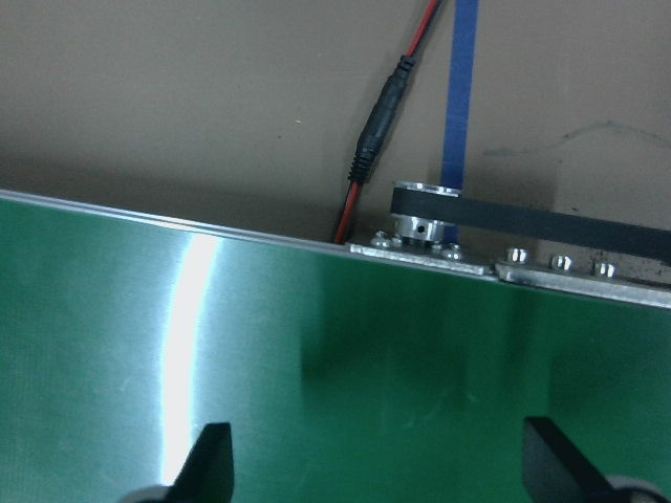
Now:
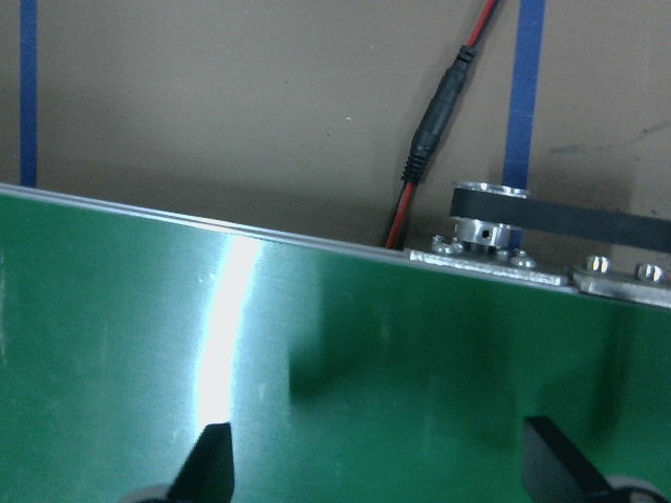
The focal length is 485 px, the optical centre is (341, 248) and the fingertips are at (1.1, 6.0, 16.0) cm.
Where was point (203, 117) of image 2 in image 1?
[158, 118]
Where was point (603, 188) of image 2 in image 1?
[530, 187]
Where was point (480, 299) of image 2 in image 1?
[417, 288]
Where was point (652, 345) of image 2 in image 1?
[561, 326]
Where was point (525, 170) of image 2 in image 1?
[461, 170]
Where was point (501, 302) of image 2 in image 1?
[435, 290]
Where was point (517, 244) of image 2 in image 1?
[452, 239]
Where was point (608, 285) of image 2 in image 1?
[523, 274]
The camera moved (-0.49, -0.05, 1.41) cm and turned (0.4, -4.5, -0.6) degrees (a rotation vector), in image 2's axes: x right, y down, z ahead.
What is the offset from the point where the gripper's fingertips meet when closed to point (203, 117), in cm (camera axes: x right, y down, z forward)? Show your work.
Match in image 1: (158, 118)
Lens distortion: small
Corrected for the turn = (158, 118) rotated by (-0.4, 4.5, 0.6) degrees = (202, 123)
Shift in y = 123 - 117 = 6 px, too small to triangulate
Depth by eye ≈ 23.4 cm
Right of the camera = (x - centre x) * depth / focal length = (203 - 341) * 23.4 / 485 = -6.7 cm
Down from the camera = (y - centre y) * depth / focal length = (117 - 248) * 23.4 / 485 = -6.3 cm
Offset = (right, down, depth) - fingertips = (-6.7, -6.3, 23.4) - (1.1, 6.0, 16.0) = (-7.8, -12.3, 7.4) cm
Between the fingers? no
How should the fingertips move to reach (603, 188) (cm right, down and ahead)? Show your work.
Match in image 1: (530, 187)
Lens distortion: small
Corrected for the turn = (530, 187) rotated by (-0.4, 4.5, 0.6) degrees = (576, 191)
Shift in x = 576 - 603 = -27 px
Pixels from centre = 576 - 341 = 235 px
Depth = (focal length * move right - pixels from centre * move ahead) / shift = (485 * (-0.49) - 235 * 1.41) / (-27) = (-237.65 - 331.35) / (-27) = -569 / (-27) = 21.1 cm
Right of the camera = (x - centre x) * depth / focal length = (603 - 341) * 21.1 / 485 = 11.4 cm
Down from the camera = (y - centre y) * depth / focal length = (188 - 248) * 21.1 / 485 = -2.6 cm
Offset = (right, down, depth) - fingertips = (11.4, -2.6, 21.1) - (1.1, 6.0, 16.0) = (10.3, -8.6, 5.1) cm
Between the fingers? no
